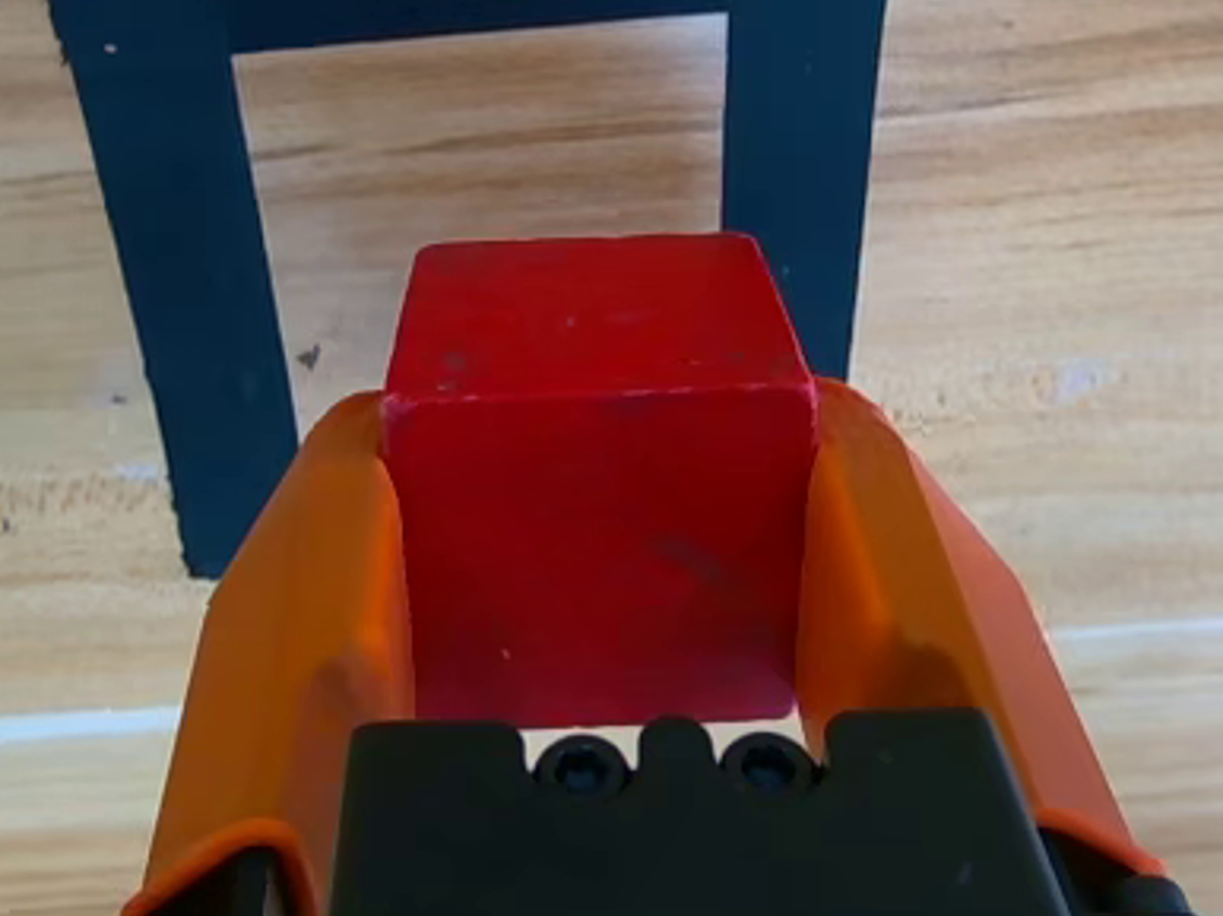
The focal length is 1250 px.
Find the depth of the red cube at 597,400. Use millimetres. 113 mm
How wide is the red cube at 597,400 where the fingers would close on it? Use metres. 0.039 m
